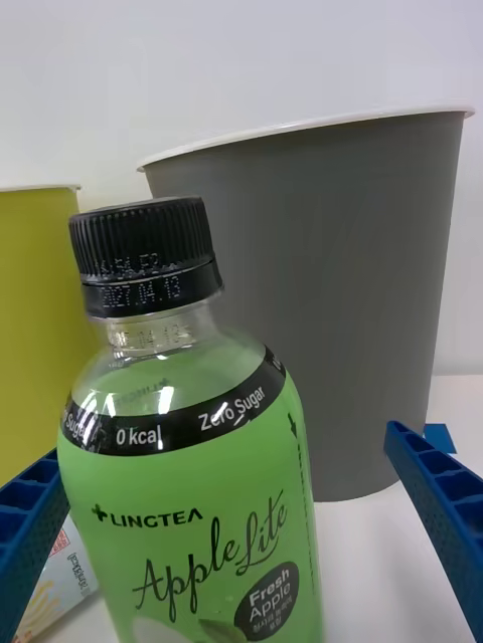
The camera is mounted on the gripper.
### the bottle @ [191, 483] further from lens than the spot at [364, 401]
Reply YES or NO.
NO

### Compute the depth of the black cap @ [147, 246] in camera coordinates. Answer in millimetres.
75

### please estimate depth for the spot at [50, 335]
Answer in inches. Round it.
12

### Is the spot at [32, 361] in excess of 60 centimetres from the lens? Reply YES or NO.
NO

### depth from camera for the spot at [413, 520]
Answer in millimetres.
240

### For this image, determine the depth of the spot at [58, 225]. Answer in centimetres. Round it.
30

